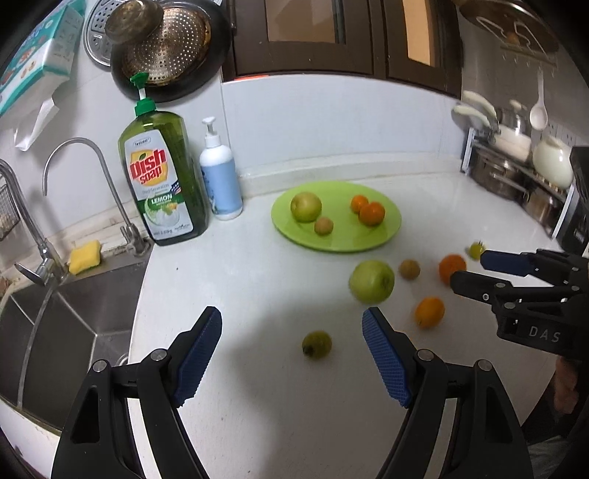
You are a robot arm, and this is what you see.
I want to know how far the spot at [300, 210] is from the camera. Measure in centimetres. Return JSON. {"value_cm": 35.0}
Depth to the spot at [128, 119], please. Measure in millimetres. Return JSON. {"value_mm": 296}
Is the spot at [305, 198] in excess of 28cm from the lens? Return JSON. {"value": true}
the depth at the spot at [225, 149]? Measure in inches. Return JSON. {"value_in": 13.4}
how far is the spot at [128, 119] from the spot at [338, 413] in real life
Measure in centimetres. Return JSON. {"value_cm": 54.9}
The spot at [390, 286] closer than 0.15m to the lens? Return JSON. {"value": false}
